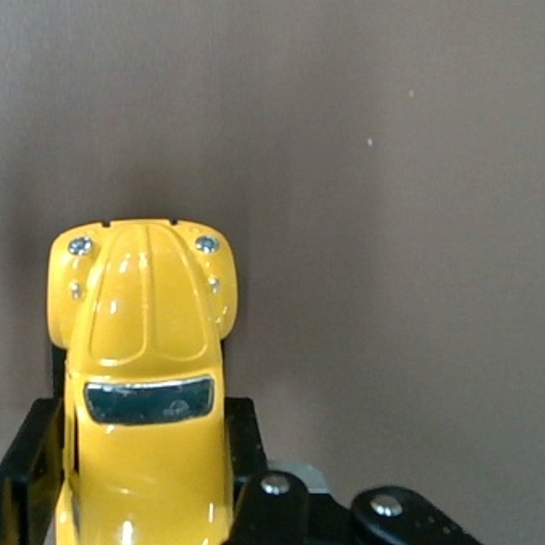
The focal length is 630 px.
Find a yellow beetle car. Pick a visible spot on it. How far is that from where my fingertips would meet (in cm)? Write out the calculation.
Where the fingertips would meet: at (141, 431), depth ~ 16.4 cm
Yellow beetle car: at (141, 292), depth ~ 13.2 cm
Ahead = object depth - fingertip depth = 13.2 - 16.4 = -3.2 cm
Right of the fingertips ~ 0.2 cm
Down from the fingertips ~ -4.2 cm
Straight-line distance = sqrt(ahead**2 + right**2 + down**2) = sqrt((-3.2)**2 + 0.2**2 + (-4.2)**2) = 5.3 cm
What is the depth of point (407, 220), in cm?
18.3
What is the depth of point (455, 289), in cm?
18.8
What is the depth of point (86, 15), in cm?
15.8
